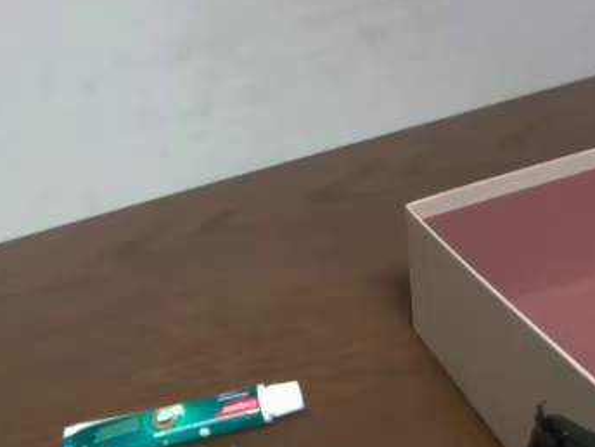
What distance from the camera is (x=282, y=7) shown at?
561 mm

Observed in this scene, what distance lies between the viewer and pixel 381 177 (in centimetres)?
56.5

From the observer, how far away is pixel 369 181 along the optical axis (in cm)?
56.2

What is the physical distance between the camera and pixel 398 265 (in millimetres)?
432

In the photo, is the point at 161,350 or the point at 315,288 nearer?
the point at 161,350

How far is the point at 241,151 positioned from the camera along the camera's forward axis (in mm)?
615

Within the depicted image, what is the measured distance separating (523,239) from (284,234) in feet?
0.670

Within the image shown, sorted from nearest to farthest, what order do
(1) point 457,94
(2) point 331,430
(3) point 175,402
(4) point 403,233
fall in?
(2) point 331,430 → (3) point 175,402 → (4) point 403,233 → (1) point 457,94

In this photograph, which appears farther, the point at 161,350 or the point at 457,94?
the point at 457,94

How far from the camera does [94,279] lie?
0.481 meters

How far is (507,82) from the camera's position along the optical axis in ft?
2.216

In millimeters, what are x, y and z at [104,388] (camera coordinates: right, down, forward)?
(-129, 110, 359)

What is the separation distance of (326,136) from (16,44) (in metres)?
0.327

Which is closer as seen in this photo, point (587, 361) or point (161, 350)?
point (587, 361)

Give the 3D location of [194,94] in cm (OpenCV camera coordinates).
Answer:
(-10.6, -13.1, 57.2)

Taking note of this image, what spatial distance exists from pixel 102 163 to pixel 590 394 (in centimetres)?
50.3

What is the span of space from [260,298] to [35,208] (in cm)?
30.2

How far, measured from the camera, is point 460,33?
0.631m

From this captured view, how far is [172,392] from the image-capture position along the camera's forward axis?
1.142 feet

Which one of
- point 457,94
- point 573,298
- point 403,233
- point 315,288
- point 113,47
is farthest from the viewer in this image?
point 457,94

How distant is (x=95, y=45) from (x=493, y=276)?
40.6cm

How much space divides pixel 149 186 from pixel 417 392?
385 millimetres

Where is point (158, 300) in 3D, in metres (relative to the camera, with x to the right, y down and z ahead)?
(-0.112, 0.062, 0.440)
